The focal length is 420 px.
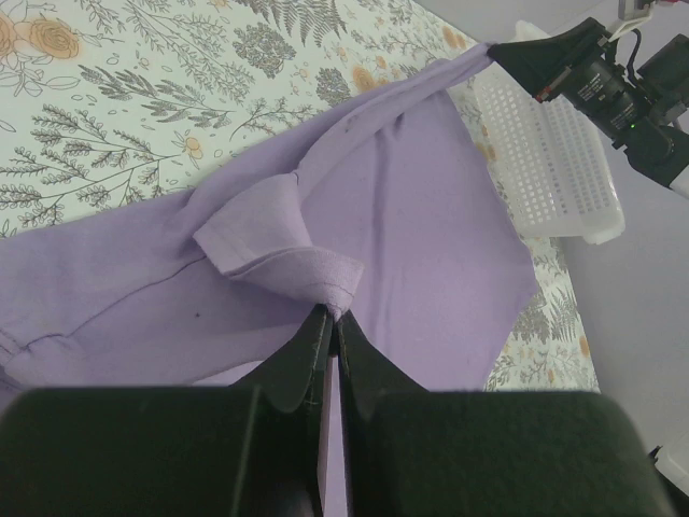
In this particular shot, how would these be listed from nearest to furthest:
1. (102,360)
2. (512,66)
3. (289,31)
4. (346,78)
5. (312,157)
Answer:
1. (102,360)
2. (312,157)
3. (289,31)
4. (346,78)
5. (512,66)

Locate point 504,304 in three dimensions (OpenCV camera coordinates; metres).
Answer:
(0.237, 0.059, 0.593)

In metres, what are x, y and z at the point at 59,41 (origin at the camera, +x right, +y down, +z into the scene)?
(-0.180, -0.144, 0.272)

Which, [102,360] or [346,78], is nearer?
[102,360]

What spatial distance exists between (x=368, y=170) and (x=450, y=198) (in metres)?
0.159

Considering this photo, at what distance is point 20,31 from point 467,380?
50.2 centimetres

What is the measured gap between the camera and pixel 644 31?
0.738m

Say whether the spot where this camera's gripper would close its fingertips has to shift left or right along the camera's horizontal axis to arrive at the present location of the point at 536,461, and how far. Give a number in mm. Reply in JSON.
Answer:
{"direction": "right", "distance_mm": 16}

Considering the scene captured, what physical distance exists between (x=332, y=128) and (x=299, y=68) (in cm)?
7.8

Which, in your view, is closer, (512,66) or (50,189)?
(50,189)

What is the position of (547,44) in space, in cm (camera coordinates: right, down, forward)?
(25.9, -26.6, 51.1)

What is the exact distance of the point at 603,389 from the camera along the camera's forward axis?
0.796 metres

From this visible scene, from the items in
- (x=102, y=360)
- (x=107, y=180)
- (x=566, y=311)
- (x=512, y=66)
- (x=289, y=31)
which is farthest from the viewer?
(x=566, y=311)

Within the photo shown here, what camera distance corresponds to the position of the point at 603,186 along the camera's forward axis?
764mm

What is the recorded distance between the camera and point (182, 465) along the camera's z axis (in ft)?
0.099

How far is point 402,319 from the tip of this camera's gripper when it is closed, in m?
0.297

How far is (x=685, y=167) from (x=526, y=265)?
24.4cm

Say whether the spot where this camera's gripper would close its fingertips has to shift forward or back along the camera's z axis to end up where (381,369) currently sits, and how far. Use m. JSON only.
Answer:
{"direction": "back", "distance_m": 0.062}

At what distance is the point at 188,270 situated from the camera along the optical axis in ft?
0.928

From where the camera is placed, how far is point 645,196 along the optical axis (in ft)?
2.439

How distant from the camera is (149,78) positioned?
30.8cm

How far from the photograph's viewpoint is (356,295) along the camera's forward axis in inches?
15.75

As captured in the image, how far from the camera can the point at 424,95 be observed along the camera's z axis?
534mm

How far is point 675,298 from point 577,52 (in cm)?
49.2

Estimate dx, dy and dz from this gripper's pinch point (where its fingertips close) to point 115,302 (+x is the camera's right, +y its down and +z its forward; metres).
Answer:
(-0.130, 0.006, 0.101)

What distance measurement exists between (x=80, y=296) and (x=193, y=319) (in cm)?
6.6

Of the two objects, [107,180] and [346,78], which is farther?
[346,78]
